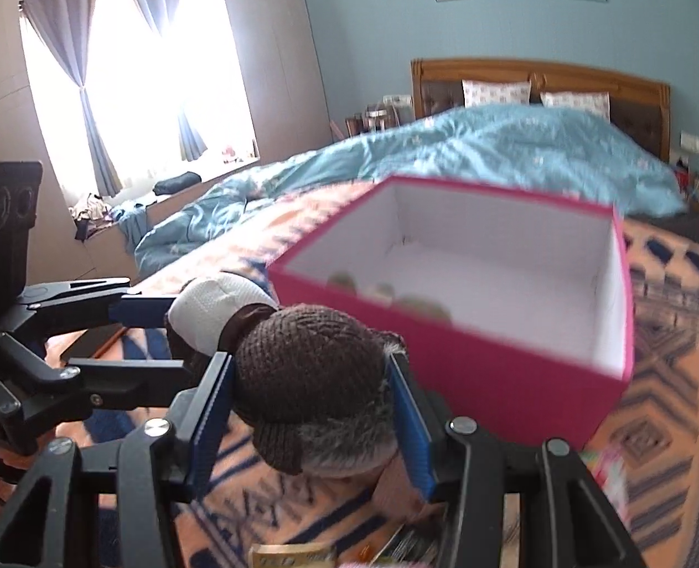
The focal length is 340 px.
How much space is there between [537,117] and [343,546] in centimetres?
155.5

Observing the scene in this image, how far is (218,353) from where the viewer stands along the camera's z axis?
11.0cm

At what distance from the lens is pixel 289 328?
0.115 m

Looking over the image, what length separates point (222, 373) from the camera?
101 millimetres

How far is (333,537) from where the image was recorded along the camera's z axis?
182mm

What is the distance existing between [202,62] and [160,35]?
40.2 cm

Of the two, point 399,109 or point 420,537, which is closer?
point 420,537

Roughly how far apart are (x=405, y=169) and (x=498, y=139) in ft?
1.513

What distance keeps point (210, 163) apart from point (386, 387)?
2.579 metres

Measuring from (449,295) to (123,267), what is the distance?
6.681ft

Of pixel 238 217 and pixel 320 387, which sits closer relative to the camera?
pixel 320 387

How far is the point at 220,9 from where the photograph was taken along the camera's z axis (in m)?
1.701

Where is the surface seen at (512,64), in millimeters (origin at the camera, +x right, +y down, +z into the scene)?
(938, -1179, 1438)

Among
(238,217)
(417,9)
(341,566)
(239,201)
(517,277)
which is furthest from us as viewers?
(417,9)

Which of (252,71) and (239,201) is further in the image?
(252,71)

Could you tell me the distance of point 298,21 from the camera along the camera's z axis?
2.103 meters

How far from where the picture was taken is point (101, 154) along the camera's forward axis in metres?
1.630

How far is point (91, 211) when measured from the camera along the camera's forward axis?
1549 mm

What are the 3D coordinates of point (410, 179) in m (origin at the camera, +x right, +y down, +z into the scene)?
(0.077, -0.128, 0.407)

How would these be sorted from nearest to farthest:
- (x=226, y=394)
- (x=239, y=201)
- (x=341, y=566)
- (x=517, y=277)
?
(x=226, y=394)
(x=341, y=566)
(x=517, y=277)
(x=239, y=201)

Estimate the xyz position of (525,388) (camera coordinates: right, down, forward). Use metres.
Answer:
(0.109, 0.063, 0.183)

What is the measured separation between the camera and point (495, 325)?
314 mm

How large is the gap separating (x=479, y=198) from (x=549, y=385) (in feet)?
0.829
